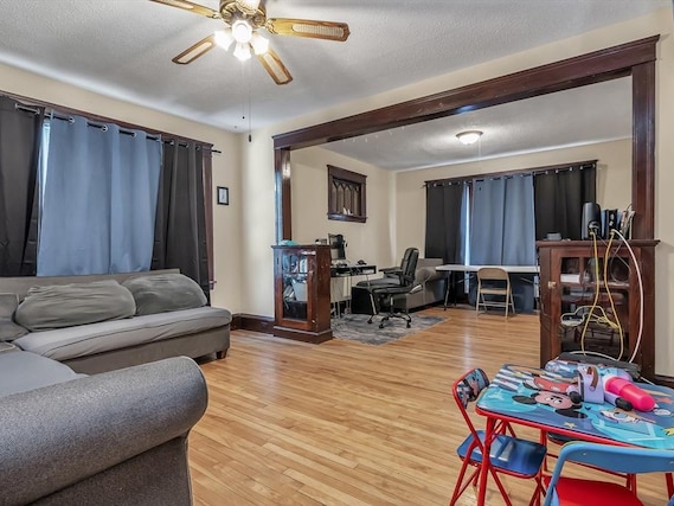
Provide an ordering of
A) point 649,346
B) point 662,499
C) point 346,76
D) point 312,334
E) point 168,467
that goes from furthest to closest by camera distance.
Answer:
point 312,334 → point 346,76 → point 649,346 → point 662,499 → point 168,467

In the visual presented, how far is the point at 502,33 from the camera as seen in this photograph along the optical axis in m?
2.73

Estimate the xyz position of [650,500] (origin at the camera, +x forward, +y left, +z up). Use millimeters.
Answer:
(1578, -1323, -1045)

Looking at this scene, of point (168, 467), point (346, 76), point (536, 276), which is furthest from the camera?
point (536, 276)

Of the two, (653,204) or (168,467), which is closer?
(168,467)

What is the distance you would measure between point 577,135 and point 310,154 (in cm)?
377

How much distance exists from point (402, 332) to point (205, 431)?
2918 mm

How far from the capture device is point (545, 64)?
113 inches

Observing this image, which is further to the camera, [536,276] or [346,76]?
[536,276]

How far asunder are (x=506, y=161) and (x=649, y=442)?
6.18 metres

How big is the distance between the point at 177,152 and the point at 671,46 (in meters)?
4.30

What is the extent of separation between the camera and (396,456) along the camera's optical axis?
1.88 meters

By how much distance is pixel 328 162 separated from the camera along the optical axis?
596cm

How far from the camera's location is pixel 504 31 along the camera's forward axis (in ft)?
8.86

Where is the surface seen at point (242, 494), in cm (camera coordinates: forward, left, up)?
(160, 41, -105)

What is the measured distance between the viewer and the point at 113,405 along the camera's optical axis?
87 centimetres

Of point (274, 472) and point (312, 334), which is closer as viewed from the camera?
point (274, 472)

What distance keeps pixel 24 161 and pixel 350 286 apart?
4.45 m

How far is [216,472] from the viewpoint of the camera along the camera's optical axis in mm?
1762

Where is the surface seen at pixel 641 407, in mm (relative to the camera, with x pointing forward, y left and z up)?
(1132, -921, -466)

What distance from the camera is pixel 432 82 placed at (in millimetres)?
3403

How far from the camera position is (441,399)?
2.57 meters

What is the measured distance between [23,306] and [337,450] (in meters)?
2.42
